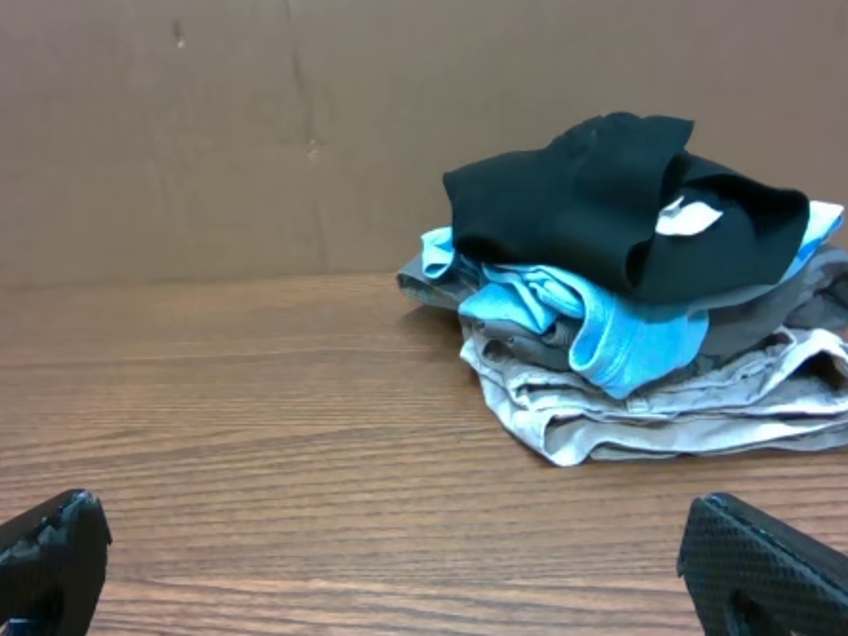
Gripper needs to go left or right to reach the dark cloth @ column 554, row 205? Reply in plain English. -> Pretty sure it's right.
From the fingertips, how far forward (along the gripper axis) is the dark cloth @ column 554, row 205? Answer in meters. Round it. Reply in plain English. -> Approx. 0.30 meters.
